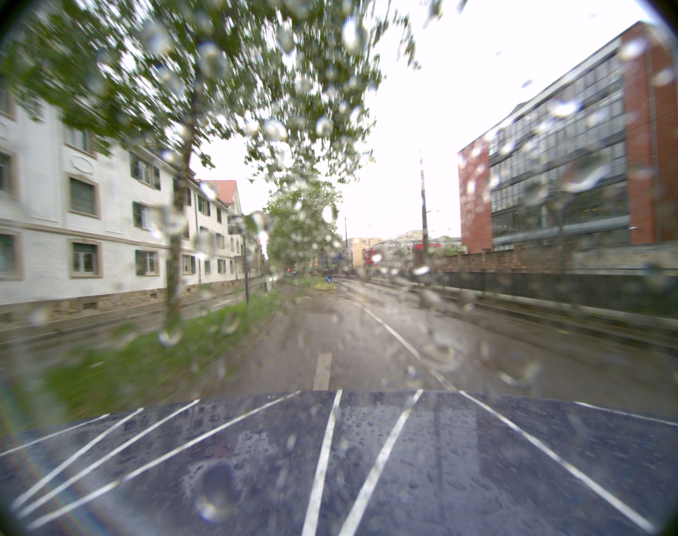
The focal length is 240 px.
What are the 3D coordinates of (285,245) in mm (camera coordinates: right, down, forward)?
(-9966, -4602, 43357)

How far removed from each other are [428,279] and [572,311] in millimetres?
7551

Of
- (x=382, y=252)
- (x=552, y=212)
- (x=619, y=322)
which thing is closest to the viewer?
(x=619, y=322)

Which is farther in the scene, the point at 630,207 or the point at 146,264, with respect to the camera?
the point at 630,207

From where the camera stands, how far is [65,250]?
34.2 ft

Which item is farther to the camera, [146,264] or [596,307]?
[146,264]

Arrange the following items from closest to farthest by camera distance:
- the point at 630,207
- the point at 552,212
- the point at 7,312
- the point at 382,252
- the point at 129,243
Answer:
the point at 7,312 < the point at 129,243 < the point at 630,207 < the point at 552,212 < the point at 382,252

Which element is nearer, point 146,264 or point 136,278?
point 136,278

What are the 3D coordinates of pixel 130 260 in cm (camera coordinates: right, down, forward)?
(-1235, -59, 1399)

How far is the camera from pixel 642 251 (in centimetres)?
1110

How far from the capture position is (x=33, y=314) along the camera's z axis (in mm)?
9148

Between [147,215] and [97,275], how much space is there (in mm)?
5638

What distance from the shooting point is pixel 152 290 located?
51.1 ft

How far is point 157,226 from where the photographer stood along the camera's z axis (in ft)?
53.8

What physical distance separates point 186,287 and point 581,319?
2285 centimetres

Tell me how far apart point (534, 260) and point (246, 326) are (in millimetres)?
19685

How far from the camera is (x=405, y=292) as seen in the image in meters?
14.8

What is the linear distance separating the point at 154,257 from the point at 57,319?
6.94 metres

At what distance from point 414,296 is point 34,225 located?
55.5 ft

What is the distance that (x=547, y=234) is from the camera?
77.0 feet

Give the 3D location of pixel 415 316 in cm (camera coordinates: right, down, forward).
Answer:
(261, 157, 825)

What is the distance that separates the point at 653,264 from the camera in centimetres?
1075

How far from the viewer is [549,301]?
20.4ft
